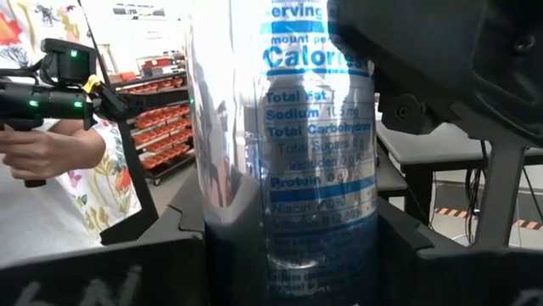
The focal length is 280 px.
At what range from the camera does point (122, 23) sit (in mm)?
3094

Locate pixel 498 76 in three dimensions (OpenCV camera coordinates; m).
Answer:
(0.079, -0.027, 0.096)

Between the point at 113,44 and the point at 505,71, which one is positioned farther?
the point at 113,44

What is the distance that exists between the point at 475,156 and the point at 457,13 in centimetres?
82.9

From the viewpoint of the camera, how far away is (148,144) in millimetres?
3332

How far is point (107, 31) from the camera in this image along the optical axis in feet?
9.653

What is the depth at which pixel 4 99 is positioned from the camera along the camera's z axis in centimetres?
41.6

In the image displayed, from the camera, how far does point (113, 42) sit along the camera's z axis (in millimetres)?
3000

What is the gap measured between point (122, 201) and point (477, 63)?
219.4cm

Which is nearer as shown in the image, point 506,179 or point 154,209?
point 506,179

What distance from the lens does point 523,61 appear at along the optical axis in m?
0.096

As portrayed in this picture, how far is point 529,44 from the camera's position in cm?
9.4

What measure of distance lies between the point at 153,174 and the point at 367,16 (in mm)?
3522

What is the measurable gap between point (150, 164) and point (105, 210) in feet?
5.289

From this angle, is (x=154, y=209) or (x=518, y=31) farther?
(x=154, y=209)

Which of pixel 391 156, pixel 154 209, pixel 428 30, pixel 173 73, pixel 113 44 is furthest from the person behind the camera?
pixel 173 73

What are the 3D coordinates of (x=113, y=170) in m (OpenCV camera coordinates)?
(-1.114, 0.113, 1.877)

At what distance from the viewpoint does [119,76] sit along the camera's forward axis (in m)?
3.069

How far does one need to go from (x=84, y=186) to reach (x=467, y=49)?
2.005 metres

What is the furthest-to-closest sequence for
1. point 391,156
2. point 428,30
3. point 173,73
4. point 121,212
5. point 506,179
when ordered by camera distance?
point 173,73, point 121,212, point 391,156, point 506,179, point 428,30

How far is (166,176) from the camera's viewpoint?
3361mm

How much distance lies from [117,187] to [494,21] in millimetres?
2170

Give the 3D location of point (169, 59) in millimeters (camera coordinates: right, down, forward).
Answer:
(-1430, -1280, 3692)
